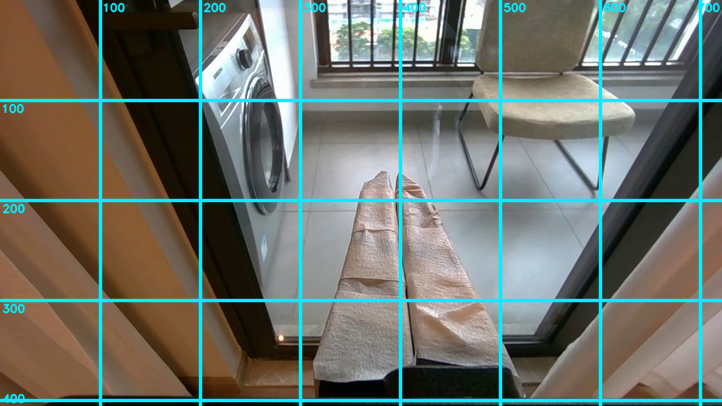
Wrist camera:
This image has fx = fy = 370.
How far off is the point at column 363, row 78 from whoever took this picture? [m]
Maybe 1.86 m.
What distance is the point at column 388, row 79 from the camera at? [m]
Depth: 1.86 m.
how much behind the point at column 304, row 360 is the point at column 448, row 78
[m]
Looks like 0.68 m.
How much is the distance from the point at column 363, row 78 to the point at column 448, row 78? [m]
Close to 0.43 m.
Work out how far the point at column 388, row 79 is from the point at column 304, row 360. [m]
Looks like 1.38 m.
